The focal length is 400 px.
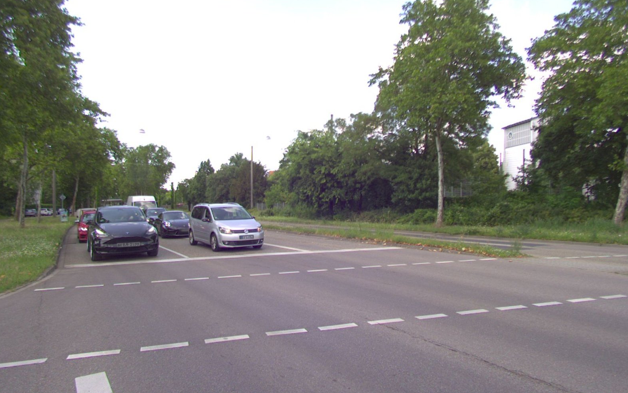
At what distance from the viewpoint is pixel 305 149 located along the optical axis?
1374 inches

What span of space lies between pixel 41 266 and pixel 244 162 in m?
64.2

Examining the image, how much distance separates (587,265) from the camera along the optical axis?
9819 millimetres

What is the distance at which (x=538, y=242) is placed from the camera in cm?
1828

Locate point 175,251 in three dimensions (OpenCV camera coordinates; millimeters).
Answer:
(-4916, 1884, 13683)

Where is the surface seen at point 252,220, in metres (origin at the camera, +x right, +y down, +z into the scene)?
(-2.18, 0.82, 13.77)

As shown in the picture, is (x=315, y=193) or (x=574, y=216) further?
(x=315, y=193)

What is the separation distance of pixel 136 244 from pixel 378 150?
79.3ft

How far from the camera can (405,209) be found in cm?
3547

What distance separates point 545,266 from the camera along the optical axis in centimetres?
974

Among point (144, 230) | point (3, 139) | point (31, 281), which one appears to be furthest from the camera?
point (3, 139)

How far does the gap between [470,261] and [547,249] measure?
5.77 meters

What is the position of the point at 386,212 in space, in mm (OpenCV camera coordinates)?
(5887, 1261, 32917)

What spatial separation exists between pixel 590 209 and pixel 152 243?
2663cm

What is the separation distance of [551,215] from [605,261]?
53.3 feet

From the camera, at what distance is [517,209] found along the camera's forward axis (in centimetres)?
2692

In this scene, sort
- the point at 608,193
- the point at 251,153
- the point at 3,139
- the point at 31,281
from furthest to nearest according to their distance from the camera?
1. the point at 251,153
2. the point at 608,193
3. the point at 3,139
4. the point at 31,281

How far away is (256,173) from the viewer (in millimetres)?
69591

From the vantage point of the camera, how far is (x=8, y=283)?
7.39 metres

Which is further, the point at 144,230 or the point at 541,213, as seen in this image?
the point at 541,213

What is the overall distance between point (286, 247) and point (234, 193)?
53509 mm

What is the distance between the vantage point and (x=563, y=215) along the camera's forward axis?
84.9 ft

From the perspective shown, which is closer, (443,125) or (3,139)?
(3,139)
